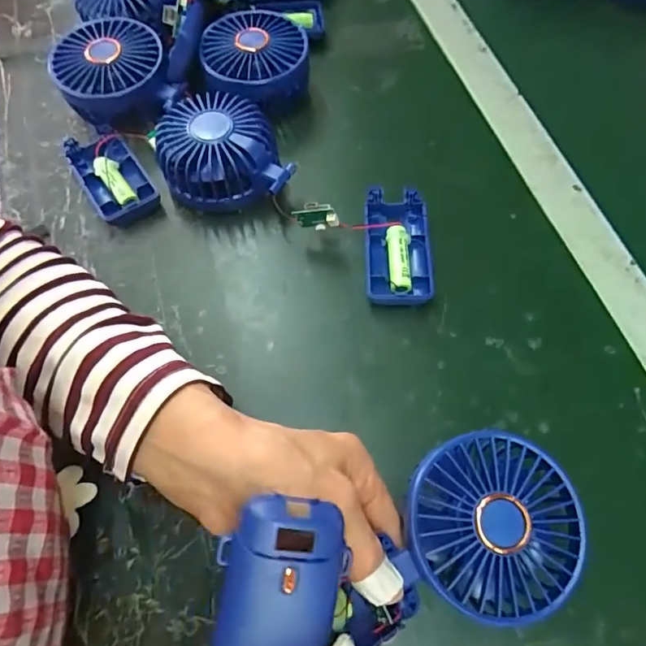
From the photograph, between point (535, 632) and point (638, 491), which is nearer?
point (535, 632)

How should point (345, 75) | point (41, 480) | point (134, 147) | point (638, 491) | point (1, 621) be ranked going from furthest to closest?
point (345, 75), point (134, 147), point (638, 491), point (41, 480), point (1, 621)

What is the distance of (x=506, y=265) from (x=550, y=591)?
207mm

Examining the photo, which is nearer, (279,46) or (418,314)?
(418,314)

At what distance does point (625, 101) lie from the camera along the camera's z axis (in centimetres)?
59.8

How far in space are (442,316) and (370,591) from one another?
0.600ft

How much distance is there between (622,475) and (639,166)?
0.568 metres

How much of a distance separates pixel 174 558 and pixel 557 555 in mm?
203

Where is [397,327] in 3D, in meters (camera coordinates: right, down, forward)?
(0.052, 0.003, 0.329)

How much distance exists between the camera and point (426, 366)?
31.4 cm

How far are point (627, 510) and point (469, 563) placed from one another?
12.0 cm

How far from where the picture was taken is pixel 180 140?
1.123 feet

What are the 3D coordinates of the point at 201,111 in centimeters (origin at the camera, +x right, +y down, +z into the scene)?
(-8.9, -15.5, 34.9)

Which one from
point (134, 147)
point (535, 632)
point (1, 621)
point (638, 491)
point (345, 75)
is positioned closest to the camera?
point (1, 621)

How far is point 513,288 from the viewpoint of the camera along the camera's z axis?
13.06 inches

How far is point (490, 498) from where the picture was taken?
23.1 cm

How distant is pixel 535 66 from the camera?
574 millimetres

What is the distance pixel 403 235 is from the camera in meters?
0.335

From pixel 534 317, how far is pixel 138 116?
13.80 inches

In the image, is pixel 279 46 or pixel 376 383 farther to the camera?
pixel 279 46

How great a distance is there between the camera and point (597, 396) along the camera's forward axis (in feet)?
0.986

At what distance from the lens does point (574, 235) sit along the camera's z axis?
349 millimetres

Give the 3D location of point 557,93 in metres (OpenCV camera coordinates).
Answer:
(0.298, -0.291, 0.600)
